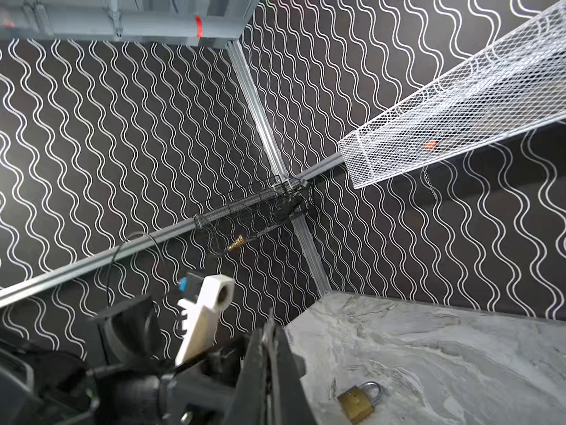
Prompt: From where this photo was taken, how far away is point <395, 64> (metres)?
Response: 0.524 m.

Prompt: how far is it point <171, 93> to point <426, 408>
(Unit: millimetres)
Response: 916 mm.

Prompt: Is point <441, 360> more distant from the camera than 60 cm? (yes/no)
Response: No.

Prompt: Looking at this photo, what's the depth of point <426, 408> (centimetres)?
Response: 36.5 cm.

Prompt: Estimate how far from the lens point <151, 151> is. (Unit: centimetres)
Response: 67.1 cm.

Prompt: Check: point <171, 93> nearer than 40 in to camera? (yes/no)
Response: Yes.

